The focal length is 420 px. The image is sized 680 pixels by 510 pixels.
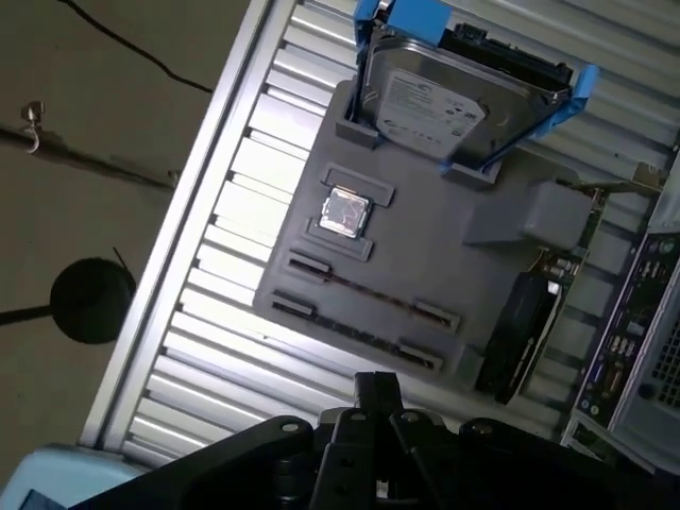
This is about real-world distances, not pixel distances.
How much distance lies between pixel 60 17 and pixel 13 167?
0.442 m

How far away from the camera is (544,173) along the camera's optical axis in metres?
0.347

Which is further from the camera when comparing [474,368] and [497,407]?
[497,407]

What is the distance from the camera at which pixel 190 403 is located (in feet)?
1.168

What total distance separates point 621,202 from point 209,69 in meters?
1.114

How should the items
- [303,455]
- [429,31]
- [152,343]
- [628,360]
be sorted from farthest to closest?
[152,343]
[628,360]
[429,31]
[303,455]

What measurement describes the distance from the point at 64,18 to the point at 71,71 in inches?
5.94

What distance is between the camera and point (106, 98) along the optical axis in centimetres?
116.7

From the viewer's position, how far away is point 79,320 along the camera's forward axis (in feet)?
3.774

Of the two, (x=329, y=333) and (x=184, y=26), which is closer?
(x=329, y=333)

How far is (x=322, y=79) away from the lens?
1.151ft

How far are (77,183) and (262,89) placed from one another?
1059 mm

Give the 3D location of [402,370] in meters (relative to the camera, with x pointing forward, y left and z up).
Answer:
(0.349, -0.051, -0.092)

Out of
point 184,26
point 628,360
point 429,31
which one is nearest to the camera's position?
point 429,31

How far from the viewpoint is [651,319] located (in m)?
0.303

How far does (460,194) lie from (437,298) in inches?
3.42

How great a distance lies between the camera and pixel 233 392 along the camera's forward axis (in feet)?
1.167

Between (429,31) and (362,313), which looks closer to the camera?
(429,31)

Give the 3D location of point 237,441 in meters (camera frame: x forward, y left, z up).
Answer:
(0.104, 0.026, -0.045)

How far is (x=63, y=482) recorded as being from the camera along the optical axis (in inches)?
12.72

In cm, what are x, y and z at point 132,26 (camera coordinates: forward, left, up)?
(116.6, 58.5, 65.6)

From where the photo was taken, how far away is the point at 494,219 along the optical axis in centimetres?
28.6

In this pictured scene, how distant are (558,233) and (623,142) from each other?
211 millimetres
